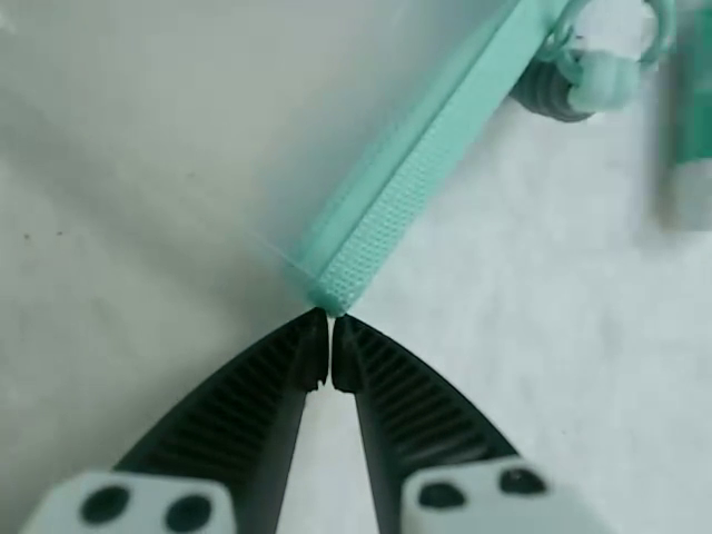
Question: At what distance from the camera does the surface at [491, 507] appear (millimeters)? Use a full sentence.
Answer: Relative to the camera, the surface at [491, 507] sits at a depth of 73 millimeters.

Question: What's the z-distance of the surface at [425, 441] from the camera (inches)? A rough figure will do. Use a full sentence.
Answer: Seen from the camera, the surface at [425, 441] lies at a depth of 3 inches.

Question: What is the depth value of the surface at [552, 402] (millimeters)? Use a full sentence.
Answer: In camera coordinates, the surface at [552, 402] has a depth of 154 millimeters.

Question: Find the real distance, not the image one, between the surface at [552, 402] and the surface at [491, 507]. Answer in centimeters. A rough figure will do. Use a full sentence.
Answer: Between the surface at [552, 402] and the surface at [491, 507], the distance is 9 centimeters.

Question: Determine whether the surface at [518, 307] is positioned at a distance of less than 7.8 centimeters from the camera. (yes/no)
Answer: No

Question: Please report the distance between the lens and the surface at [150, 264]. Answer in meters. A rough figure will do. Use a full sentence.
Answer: The surface at [150, 264] lies at roughly 0.14 meters from the camera.

